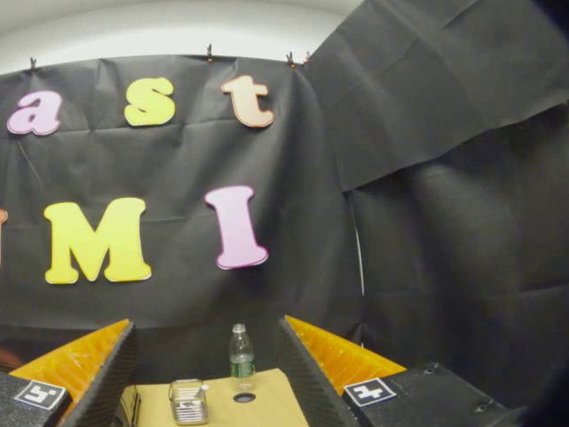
the surface at (x=278, y=175) distance from viewpoint:
1038 millimeters
range to the surface at (x=8, y=63):
655 millimeters
the surface at (x=368, y=150)-the surface at (x=52, y=177) closer to camera:
The surface at (x=52, y=177)
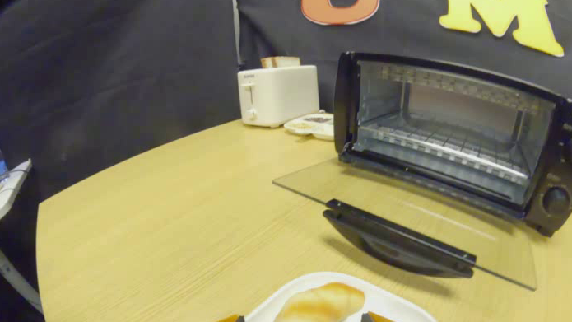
the surface at (x=272, y=188) distance from viewpoint:
367 millimeters
range to the surface at (x=221, y=137):
653 millimeters
the surface at (x=155, y=62)-the surface at (x=323, y=245) closer to camera:
The surface at (x=323, y=245)
